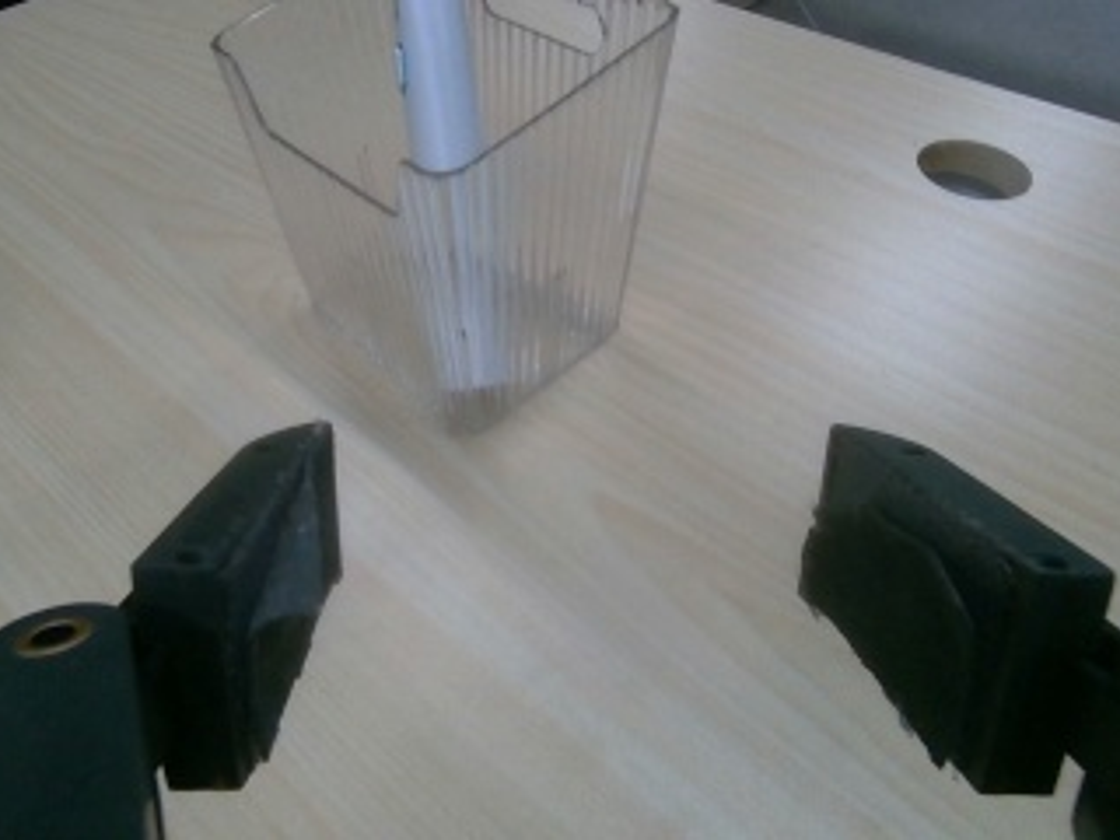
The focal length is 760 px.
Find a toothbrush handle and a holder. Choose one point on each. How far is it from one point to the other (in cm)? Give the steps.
Toothbrush handle: at (442, 89), depth ≈ 20.7 cm
Holder: at (467, 225), depth ≈ 18.8 cm
Gap across the image ≈ 4.3 cm
Depth gap = 20.7 − 18.8 = 1.9 cm
Total distance = √(gap across the image² + depth gap²) = √(4.3² + 1.9²) = 4.7 cm
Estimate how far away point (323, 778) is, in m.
0.20
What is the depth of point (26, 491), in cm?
25.2
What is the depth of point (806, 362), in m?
0.28
